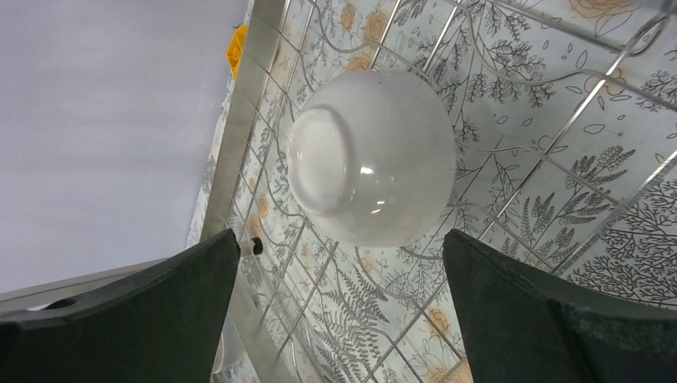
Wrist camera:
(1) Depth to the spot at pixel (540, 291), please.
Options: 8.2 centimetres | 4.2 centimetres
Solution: 8.2 centimetres
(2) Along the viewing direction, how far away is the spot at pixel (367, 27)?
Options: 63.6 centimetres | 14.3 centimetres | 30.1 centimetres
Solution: 30.1 centimetres
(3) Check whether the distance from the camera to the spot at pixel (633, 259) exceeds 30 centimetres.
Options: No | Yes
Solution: No
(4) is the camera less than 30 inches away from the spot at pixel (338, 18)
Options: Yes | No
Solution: Yes
